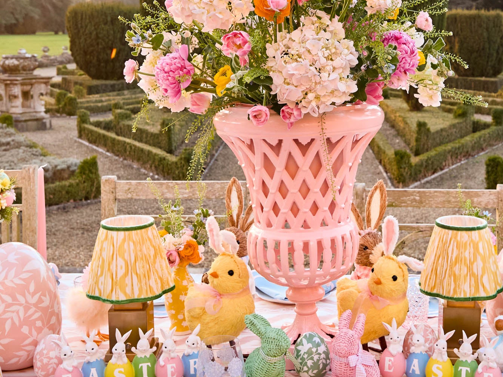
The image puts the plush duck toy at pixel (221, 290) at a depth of 1.85 metres.
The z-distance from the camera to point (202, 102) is 1.81 metres.
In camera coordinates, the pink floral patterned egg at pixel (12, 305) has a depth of 1.85 metres.
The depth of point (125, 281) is 1.81 metres.
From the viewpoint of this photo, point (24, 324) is 1.85 metres away.
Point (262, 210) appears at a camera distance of 1.86 metres.
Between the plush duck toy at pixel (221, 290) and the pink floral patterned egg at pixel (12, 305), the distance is 0.40 metres.
